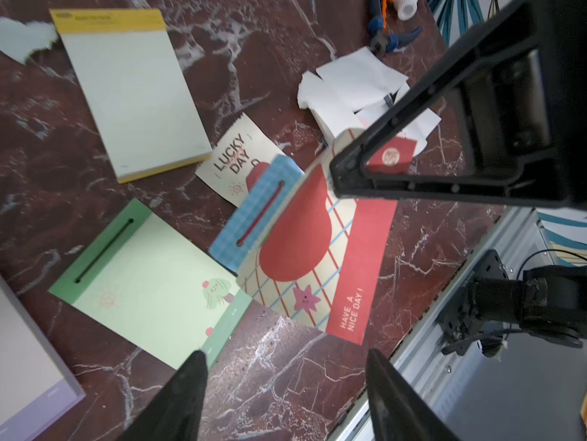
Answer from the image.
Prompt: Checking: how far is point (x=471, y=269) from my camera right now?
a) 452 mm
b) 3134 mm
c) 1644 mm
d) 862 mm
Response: a

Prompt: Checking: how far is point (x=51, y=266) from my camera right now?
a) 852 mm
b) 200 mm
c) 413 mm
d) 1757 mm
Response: b

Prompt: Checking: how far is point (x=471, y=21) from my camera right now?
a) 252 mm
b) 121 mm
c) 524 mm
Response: c

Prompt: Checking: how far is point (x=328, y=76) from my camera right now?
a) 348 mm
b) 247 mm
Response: a

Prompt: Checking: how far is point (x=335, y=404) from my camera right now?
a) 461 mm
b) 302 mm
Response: b

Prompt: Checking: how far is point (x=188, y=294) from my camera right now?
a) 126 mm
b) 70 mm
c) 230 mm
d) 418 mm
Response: c

